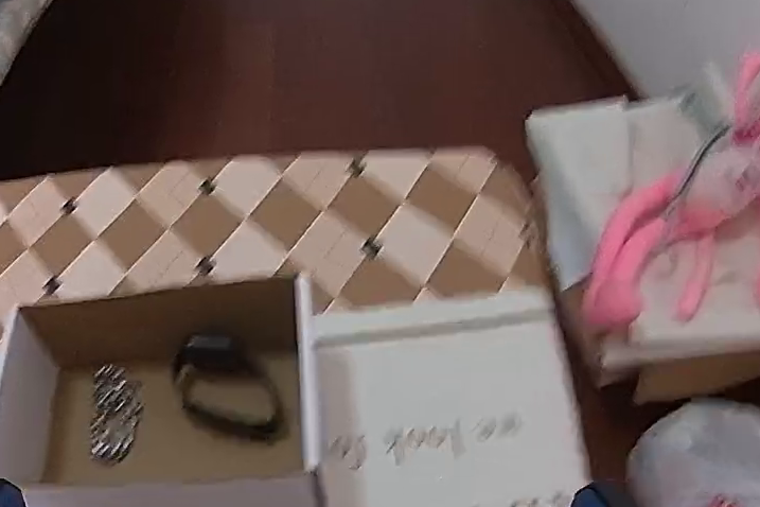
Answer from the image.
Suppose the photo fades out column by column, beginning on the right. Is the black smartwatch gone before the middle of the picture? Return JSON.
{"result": "no"}
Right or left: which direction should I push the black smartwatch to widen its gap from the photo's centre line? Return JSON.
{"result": "left"}
